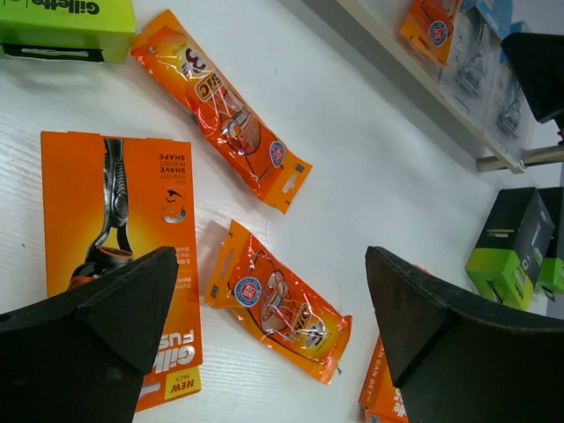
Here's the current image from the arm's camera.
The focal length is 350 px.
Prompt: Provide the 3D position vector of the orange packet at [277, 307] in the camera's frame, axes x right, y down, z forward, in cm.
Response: (-0.7, 8.5, 31.9)

